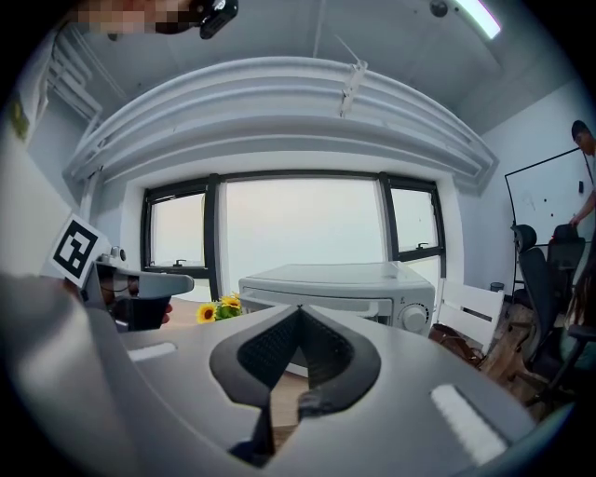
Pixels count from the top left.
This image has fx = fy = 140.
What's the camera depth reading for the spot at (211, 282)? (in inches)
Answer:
roughly 41.6 inches
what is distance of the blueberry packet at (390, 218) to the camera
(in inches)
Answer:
This image doesn't seem to have a blueberry packet in it.
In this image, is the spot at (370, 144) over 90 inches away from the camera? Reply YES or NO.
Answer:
NO
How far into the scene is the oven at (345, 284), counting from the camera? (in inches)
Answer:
roughly 9.5 inches
